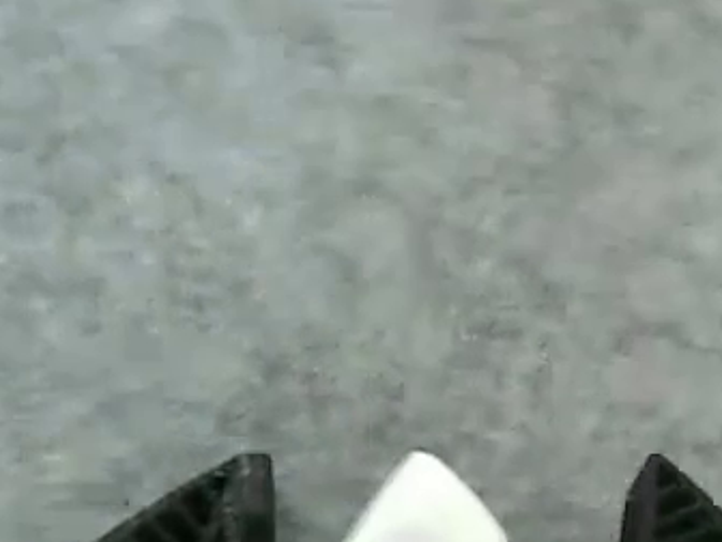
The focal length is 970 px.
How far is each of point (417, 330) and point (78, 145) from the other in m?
0.053

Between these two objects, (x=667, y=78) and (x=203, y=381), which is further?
(x=667, y=78)

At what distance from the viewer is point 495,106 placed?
0.145 metres

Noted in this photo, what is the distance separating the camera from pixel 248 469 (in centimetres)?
12.2

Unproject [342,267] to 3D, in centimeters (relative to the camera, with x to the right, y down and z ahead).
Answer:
(-0.3, 0.0, 13.7)

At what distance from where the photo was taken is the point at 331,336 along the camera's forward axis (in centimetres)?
13.6

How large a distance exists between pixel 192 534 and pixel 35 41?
64 mm

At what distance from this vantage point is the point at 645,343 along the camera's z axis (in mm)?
154

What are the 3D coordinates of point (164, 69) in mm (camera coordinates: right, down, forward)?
(-26, -26, 128)

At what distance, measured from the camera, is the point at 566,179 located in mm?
149

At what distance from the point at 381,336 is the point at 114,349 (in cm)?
3.7

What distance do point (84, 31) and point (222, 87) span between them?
1.9 cm

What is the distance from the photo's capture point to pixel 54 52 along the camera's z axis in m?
0.123

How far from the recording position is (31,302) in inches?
4.80

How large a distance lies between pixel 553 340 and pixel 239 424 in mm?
50

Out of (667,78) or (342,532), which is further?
(667,78)

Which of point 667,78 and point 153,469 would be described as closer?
point 153,469

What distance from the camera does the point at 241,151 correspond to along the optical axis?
13.2 cm

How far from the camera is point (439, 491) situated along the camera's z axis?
0.140 m

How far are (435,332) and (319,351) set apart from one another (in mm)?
18

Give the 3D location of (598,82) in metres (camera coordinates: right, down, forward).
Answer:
(0.036, -0.028, 0.151)
